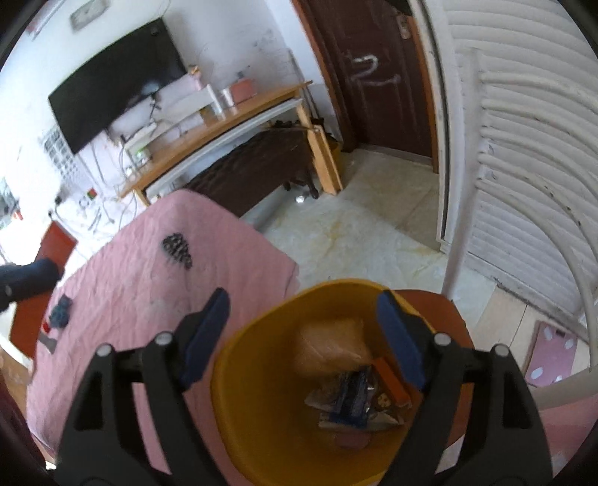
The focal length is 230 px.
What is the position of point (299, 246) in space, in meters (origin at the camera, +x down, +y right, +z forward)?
(0.054, -0.019, 1.255)

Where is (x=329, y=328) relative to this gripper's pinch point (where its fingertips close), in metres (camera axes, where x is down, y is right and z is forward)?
(0.082, 0.033, 0.151)

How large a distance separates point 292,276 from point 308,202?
1110 mm

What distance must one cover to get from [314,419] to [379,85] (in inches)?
67.40

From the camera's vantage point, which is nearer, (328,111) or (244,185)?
(244,185)

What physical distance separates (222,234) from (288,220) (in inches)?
44.71

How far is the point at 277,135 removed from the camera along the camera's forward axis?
1.291 meters

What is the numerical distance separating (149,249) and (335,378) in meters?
0.340

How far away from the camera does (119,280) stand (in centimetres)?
20.0

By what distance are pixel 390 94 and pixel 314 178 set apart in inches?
31.65

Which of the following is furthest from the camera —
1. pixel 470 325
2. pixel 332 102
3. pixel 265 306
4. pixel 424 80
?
pixel 332 102

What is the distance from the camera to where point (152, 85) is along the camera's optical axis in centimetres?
102.3

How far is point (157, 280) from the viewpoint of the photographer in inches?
6.89

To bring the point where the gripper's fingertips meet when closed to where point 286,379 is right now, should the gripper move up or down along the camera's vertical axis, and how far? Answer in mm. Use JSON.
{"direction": "down", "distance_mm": 177}

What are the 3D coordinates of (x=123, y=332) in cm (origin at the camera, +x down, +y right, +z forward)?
(8.1, -15.3, 13.9)

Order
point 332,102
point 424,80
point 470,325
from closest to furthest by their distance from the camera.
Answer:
point 470,325
point 424,80
point 332,102

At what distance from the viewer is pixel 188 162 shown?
2.975ft

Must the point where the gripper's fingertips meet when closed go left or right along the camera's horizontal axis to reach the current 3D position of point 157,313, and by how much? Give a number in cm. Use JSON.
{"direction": "left", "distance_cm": 11.5}

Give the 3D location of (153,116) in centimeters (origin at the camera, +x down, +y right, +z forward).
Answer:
(-81.9, -102.0, 116.3)

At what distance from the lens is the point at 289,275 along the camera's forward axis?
45.2cm

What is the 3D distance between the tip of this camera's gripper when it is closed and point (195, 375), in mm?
78

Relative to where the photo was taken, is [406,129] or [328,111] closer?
[406,129]

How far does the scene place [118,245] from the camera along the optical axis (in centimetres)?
28.1

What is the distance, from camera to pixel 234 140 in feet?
4.680

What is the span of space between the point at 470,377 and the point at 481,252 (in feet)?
2.951

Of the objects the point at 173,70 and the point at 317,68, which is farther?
the point at 317,68

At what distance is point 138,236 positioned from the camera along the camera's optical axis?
0.858 ft
